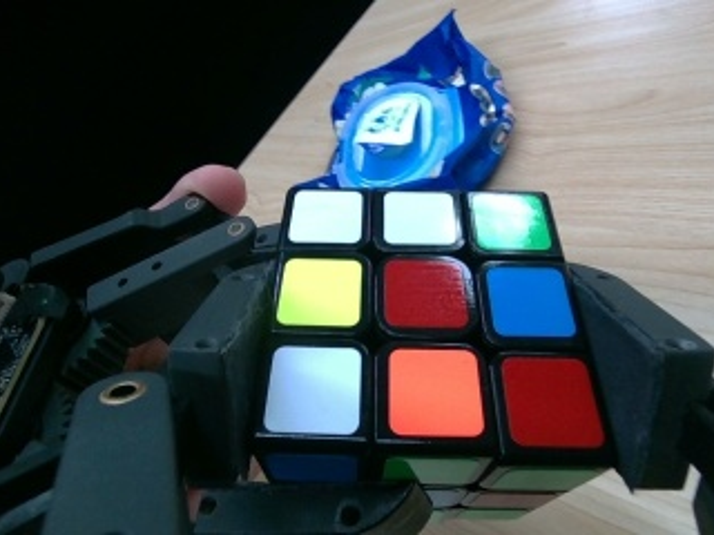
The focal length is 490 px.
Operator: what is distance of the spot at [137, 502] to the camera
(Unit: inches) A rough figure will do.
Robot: Roughly 2 inches.
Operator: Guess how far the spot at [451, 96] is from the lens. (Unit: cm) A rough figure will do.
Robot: It's roughly 33 centimetres from the lens.
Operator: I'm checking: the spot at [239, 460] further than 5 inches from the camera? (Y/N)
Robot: N.
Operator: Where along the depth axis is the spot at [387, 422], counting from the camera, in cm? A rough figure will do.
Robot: 8 centimetres, roughly.
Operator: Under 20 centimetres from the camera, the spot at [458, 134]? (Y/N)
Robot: N.
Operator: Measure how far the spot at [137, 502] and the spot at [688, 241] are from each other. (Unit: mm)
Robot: Roughly 219 millimetres.
